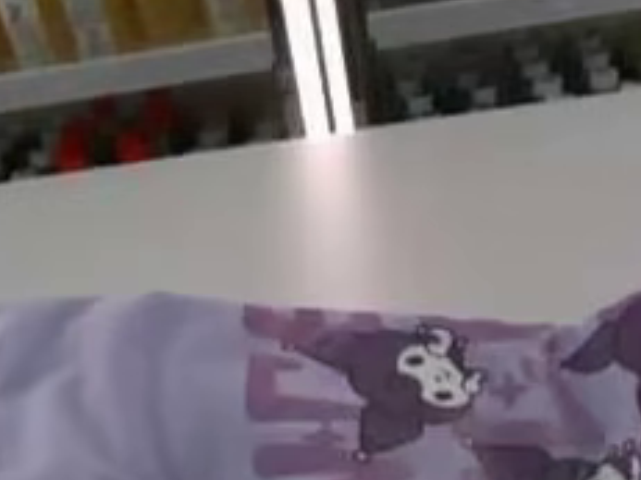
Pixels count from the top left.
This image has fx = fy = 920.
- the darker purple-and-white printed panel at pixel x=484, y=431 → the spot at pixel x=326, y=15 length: 28 in.
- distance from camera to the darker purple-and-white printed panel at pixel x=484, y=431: 9 in.
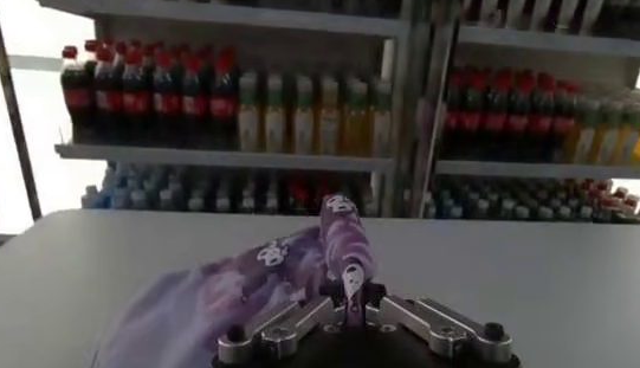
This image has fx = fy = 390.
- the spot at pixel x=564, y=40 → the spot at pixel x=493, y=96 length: 9 in.
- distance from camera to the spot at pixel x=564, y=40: 41 in.
